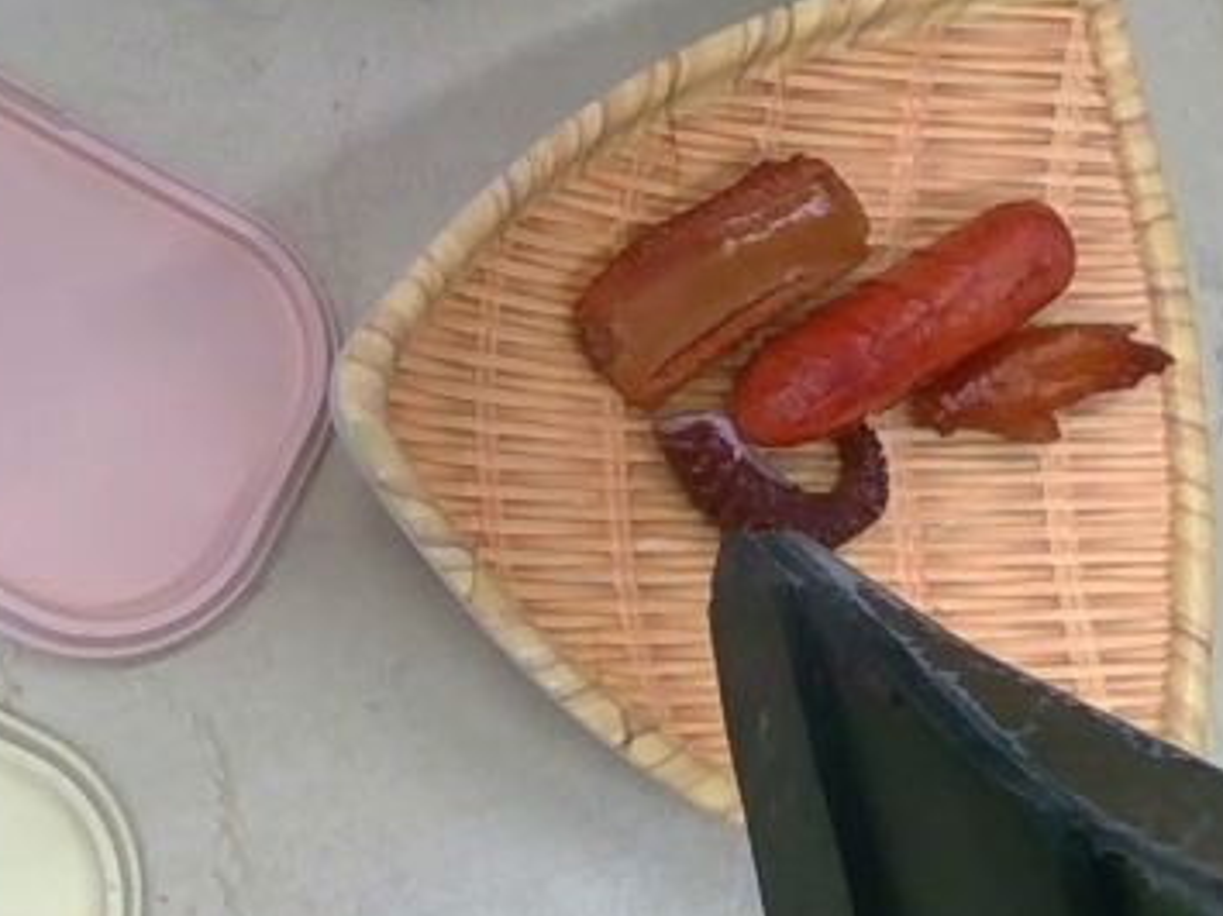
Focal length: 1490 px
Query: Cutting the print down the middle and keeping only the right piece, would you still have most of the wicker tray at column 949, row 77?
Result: Yes.
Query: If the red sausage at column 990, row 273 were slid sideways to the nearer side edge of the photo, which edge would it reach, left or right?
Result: Right.
